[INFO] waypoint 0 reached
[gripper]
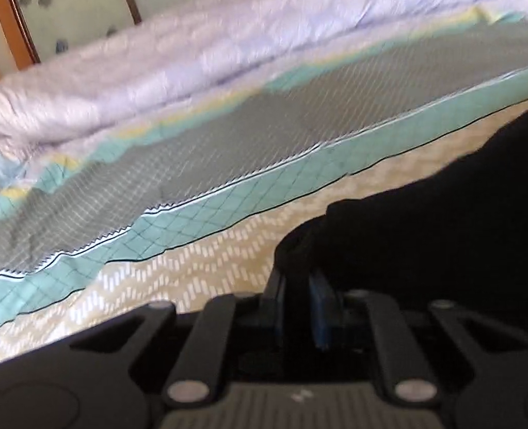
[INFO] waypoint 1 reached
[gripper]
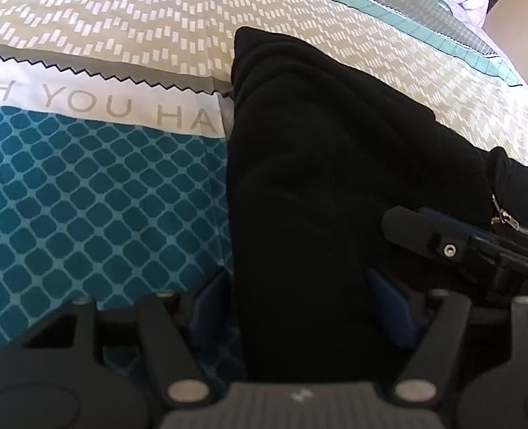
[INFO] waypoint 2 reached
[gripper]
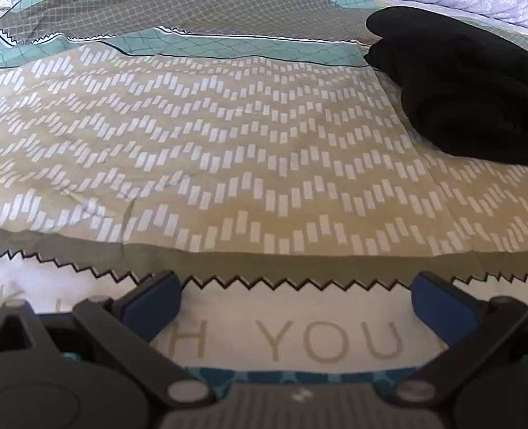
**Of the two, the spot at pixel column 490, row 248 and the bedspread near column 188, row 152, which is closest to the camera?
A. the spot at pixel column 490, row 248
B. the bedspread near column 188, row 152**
A

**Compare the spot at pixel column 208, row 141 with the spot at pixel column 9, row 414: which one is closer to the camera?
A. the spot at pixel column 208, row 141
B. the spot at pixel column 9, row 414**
B

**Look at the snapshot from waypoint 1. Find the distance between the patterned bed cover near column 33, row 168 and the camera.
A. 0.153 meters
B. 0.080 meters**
A

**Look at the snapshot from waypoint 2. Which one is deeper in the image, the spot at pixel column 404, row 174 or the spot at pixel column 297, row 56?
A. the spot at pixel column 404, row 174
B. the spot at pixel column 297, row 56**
B

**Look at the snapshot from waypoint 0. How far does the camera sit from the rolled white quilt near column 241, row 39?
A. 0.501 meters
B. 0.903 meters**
B

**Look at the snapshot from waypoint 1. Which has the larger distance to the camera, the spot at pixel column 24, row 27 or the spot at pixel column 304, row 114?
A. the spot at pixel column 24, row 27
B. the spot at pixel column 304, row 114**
A

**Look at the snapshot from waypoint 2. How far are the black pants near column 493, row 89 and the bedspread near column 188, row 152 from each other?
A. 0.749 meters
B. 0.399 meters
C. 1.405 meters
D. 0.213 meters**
D

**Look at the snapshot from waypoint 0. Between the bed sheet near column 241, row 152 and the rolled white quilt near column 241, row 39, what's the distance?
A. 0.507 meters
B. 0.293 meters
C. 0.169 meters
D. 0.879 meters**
A

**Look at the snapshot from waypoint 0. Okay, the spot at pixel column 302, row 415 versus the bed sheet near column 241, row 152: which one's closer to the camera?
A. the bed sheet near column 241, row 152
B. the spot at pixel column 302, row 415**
B

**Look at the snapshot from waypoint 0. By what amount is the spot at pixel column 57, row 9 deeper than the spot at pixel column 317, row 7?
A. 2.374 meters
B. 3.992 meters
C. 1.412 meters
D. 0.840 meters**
D

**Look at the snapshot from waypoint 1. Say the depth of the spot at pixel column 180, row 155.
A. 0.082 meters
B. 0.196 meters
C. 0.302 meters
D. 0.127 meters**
B

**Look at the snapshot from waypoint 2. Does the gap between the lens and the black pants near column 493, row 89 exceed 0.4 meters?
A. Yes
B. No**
B

